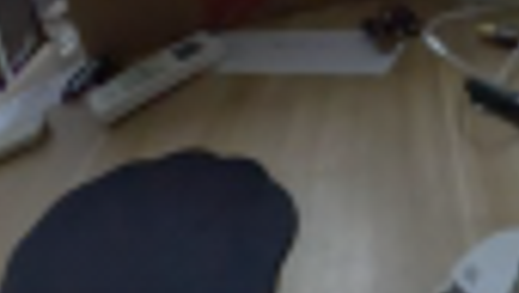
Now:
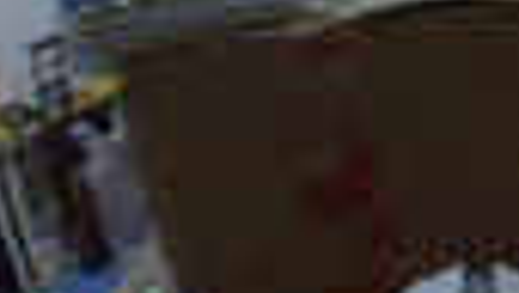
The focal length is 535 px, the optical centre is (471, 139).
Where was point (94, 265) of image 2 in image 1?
hidden
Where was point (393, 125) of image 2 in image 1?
out of view
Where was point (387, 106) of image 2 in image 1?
out of view
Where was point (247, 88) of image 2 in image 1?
out of view
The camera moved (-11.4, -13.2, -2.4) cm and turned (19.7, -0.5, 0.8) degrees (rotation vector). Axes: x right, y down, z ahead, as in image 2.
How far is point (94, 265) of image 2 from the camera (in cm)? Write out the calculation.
In image 1: hidden, so can't triangulate
Depth by eye ~ 198.5 cm
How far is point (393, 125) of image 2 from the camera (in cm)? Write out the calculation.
In image 1: out of view, so can't triangulate
Depth by eye ~ 48.5 cm
